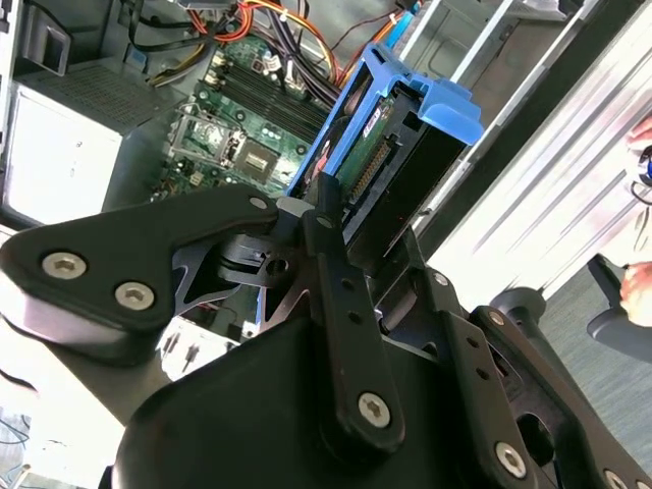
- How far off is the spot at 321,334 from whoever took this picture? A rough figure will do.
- 0.08 meters
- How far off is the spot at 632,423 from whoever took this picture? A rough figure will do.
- 1.94 meters
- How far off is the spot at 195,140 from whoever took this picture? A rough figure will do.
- 0.45 meters
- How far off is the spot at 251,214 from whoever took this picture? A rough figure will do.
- 0.10 meters
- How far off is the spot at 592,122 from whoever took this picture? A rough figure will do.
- 0.43 meters
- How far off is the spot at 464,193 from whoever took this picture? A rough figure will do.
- 0.30 meters
